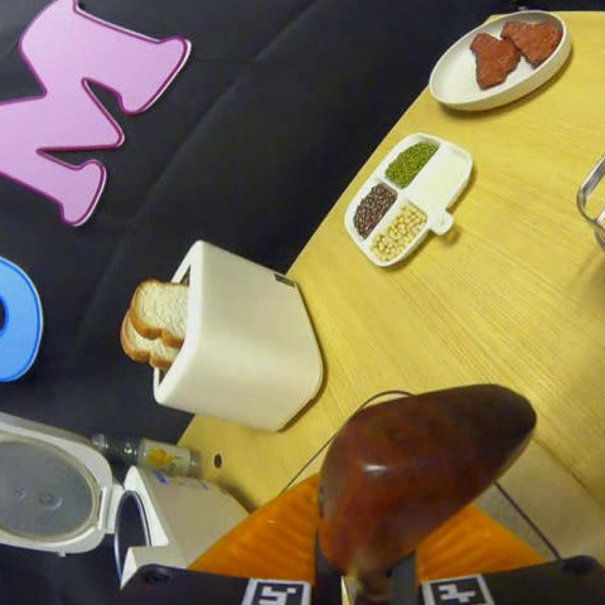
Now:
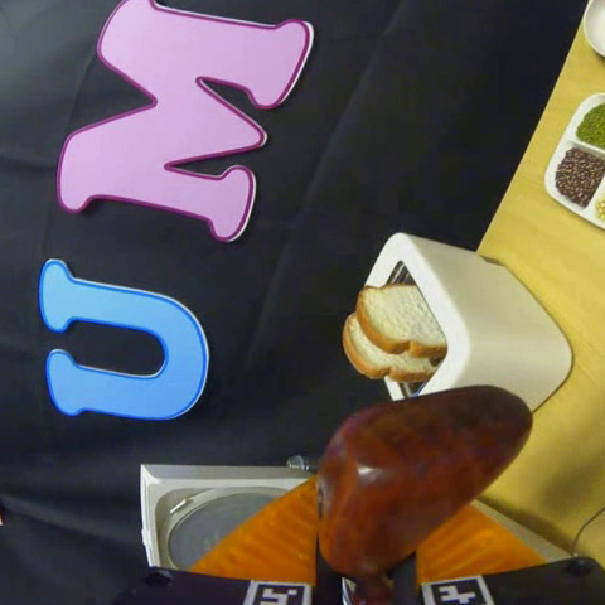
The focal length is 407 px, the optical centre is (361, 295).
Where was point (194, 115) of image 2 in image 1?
[71, 110]
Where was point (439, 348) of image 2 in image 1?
[181, 341]
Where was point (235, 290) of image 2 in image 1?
[75, 270]
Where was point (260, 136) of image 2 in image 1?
[118, 138]
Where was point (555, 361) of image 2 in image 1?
[299, 375]
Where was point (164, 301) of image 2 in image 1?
[12, 269]
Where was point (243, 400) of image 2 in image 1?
[73, 374]
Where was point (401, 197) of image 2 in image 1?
[229, 210]
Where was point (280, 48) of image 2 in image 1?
[158, 61]
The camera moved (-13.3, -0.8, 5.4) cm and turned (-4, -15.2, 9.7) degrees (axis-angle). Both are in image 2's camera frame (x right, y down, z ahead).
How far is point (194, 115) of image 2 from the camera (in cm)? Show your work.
Same point in image 1: (71, 110)
Lens distortion: too large to triangulate
Depth ≈ 46.7 cm
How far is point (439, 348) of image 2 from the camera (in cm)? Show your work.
Same point in image 1: (181, 341)
Lens distortion: too large to triangulate
Depth ≈ 34.4 cm
